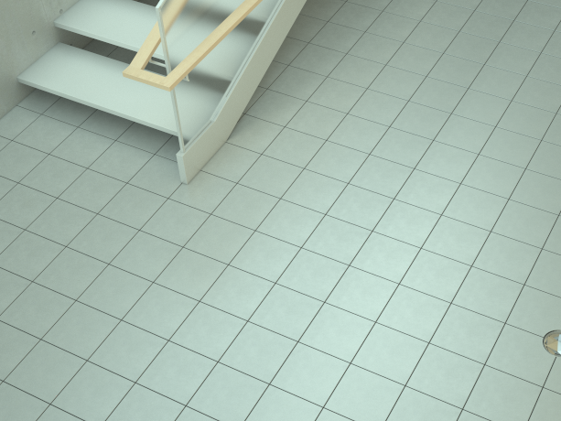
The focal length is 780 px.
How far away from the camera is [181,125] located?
503 centimetres

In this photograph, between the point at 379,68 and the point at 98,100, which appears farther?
the point at 379,68

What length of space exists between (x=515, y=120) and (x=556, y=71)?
0.67 m

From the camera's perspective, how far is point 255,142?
5539 millimetres

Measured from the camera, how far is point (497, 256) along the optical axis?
4672 millimetres

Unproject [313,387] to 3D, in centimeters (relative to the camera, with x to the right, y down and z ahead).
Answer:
(17, 93, 402)

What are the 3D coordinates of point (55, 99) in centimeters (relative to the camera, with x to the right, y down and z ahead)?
(-162, -76, 598)

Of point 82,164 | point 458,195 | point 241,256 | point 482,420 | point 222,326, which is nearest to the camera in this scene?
point 482,420

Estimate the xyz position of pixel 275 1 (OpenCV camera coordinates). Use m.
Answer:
(-0.03, -1.35, 5.66)

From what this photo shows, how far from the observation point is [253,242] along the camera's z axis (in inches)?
190

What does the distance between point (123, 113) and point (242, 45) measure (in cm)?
92

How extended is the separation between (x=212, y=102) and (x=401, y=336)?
79.7 inches

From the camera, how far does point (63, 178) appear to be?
5.34 m

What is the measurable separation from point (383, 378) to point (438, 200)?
4.71ft

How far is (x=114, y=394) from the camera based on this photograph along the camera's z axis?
13.3 ft

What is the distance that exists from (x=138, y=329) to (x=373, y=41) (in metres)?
3.15

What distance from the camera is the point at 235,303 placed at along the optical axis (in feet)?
14.7

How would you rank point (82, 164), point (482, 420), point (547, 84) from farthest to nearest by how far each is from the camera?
point (547, 84) → point (82, 164) → point (482, 420)

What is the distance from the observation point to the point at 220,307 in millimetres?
4465

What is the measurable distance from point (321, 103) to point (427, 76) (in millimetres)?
833

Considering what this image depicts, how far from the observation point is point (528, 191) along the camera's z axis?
200 inches

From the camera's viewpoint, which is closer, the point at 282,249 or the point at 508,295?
the point at 508,295

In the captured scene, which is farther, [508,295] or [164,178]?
[164,178]
